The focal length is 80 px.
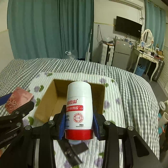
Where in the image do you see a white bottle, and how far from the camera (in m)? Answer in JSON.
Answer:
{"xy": [79, 111], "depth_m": 0.087}

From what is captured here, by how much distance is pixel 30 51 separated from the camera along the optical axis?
1.06 meters

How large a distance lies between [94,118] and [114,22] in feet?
7.44

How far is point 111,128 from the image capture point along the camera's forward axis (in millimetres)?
66

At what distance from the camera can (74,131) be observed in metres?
0.08

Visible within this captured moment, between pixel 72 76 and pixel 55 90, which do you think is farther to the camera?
pixel 72 76

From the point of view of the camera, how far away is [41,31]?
3.730 feet

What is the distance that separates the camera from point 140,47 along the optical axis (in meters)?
1.49

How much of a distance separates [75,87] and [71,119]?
4.2 cm

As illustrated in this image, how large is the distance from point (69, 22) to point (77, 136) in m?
2.43

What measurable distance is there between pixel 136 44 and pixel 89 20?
4.539 ft

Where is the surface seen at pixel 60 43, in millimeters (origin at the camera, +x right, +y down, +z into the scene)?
(-661, -1218, 2062)

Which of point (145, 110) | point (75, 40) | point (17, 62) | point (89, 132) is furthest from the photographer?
point (75, 40)

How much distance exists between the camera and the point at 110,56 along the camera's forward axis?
1.70 m

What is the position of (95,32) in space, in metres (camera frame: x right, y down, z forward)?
(0.322, -1.349, 1.776)

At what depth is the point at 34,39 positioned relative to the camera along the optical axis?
1.06 metres

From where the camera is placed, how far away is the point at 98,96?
358 millimetres

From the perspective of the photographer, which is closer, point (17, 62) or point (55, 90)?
point (55, 90)
